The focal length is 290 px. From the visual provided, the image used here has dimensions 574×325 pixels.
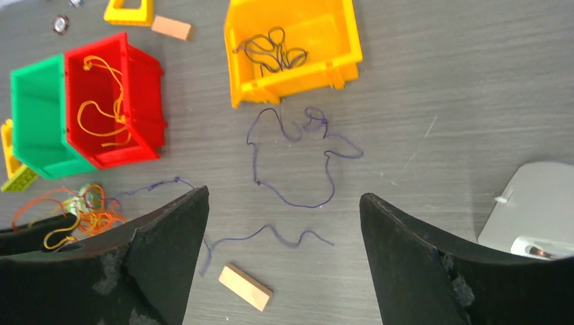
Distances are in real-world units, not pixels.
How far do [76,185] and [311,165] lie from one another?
43.7 cm

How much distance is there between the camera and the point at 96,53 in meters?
0.438

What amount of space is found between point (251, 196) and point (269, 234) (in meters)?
0.059

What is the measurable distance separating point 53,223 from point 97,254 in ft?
1.367

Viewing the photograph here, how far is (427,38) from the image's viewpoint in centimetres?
35.6

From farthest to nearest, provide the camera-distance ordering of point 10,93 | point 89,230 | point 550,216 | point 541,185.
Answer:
point 10,93
point 89,230
point 541,185
point 550,216

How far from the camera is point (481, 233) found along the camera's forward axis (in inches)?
12.68

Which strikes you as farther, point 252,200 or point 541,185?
point 252,200

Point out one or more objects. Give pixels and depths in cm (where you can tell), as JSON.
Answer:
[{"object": "thin purple cable", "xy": [294, 140]}, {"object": "yellow bin", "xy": [298, 77], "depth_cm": 33.2}]

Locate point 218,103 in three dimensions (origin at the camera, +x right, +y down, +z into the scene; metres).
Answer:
(-0.106, -0.090, 0.443)

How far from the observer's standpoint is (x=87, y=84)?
0.462m

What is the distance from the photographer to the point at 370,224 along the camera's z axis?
12.9 cm

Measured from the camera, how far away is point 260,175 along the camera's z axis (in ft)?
1.355

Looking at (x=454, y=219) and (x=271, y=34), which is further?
(x=271, y=34)

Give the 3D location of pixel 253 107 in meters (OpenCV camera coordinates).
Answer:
(-0.051, -0.081, 0.424)

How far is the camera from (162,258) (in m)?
0.097

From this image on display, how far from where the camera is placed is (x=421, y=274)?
0.081 metres

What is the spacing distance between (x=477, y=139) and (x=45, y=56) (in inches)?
30.07
